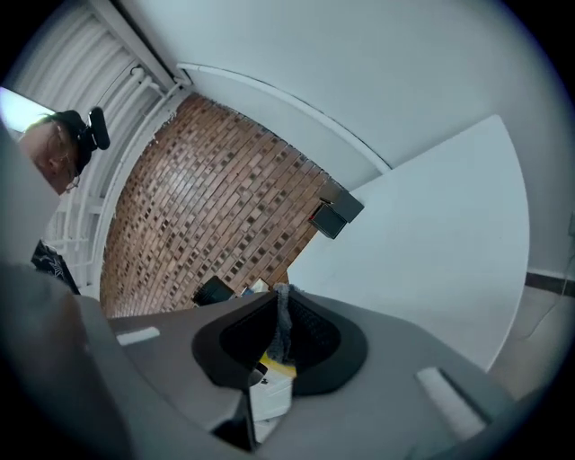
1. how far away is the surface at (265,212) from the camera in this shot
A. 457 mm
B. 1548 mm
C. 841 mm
C
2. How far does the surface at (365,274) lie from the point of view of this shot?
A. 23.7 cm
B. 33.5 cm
A
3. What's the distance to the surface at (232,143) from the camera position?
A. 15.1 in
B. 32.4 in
B
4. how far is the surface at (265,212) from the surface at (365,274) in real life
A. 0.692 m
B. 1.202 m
A
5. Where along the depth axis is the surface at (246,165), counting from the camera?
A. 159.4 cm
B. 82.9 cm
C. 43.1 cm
B
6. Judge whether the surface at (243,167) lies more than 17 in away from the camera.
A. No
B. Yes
B
